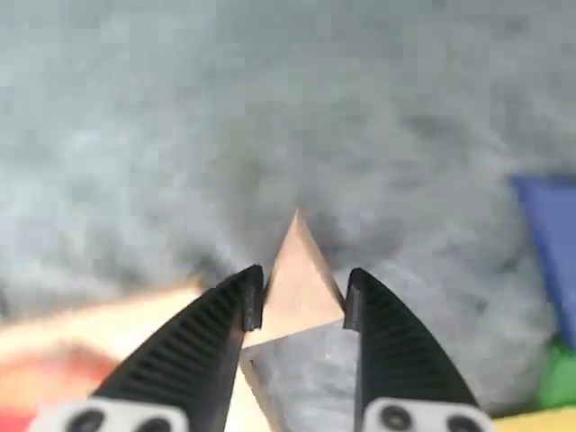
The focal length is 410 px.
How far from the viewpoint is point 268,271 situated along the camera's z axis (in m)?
0.13

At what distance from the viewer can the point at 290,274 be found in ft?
0.39

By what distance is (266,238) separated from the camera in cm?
12.5

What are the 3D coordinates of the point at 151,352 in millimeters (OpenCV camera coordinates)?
(-29, 31, 89)

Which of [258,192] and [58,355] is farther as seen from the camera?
[58,355]

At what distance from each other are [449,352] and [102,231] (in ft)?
0.40

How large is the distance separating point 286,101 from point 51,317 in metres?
0.11

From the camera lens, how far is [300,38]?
9.8cm

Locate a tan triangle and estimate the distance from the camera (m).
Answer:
(297,269), 0.119 m

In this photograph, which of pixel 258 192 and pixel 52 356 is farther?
pixel 52 356

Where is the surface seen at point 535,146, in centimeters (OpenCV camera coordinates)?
(6.6, -1.7, 10.8)

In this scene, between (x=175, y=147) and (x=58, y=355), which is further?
(x=58, y=355)

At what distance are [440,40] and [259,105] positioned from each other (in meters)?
0.05

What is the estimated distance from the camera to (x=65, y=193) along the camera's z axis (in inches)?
4.70

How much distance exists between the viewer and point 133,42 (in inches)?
3.93

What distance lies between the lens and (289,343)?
0.14 metres

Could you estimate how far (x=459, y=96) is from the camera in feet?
0.34

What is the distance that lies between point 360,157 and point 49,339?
12.6 centimetres
